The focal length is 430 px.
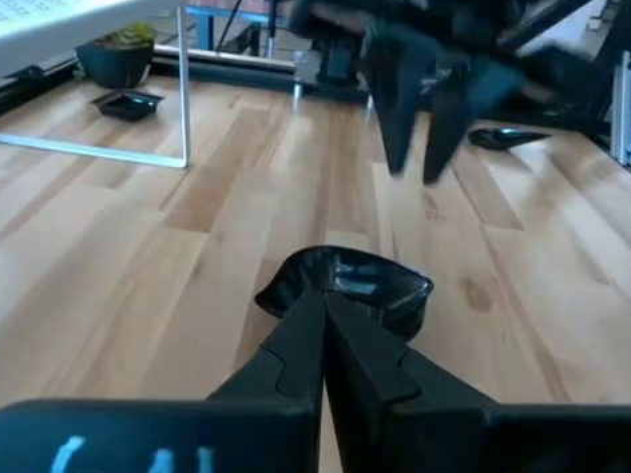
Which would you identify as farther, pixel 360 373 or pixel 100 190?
pixel 100 190

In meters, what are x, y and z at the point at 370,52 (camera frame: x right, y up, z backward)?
(0.032, 0.107, -0.254)

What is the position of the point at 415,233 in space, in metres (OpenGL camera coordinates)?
(0.085, 0.003, -0.378)

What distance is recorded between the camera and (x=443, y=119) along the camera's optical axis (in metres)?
0.27

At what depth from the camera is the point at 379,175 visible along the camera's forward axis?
46.2cm

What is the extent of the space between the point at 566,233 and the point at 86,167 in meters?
0.45

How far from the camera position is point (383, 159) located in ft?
1.64

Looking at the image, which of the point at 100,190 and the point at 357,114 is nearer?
the point at 100,190

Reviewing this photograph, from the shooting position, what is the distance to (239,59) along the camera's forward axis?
28.07 inches

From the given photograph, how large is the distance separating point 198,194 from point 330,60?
14.01 inches

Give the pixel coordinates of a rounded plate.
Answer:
(373, 279)

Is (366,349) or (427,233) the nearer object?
(366,349)

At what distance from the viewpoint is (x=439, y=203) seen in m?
0.43

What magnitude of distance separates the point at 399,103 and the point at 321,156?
0.763 ft

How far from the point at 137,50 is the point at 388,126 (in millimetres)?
435

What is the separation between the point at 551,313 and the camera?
31.3 cm

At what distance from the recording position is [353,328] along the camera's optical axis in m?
0.08

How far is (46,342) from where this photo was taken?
9.22 inches
